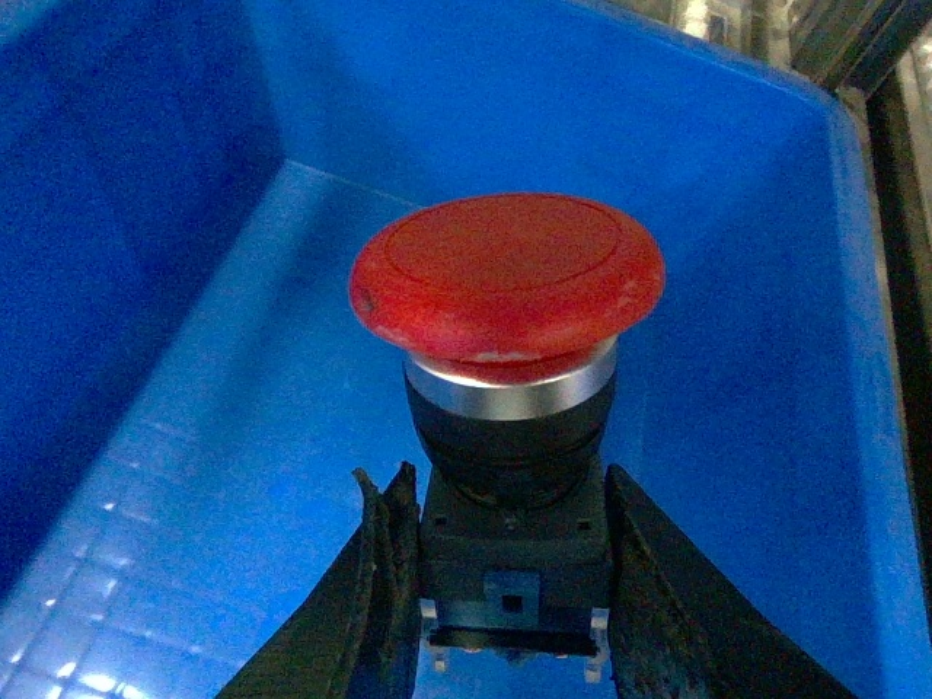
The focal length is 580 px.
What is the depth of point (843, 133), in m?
0.271
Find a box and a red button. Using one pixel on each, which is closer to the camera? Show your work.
Box: pixel (756, 219), depth ≈ 29.9 cm
Red button: pixel (506, 278), depth ≈ 6.9 cm
Depths: 6.9 < 29.9
Closer to the camera: red button
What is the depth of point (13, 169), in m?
0.208
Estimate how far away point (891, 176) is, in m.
0.570
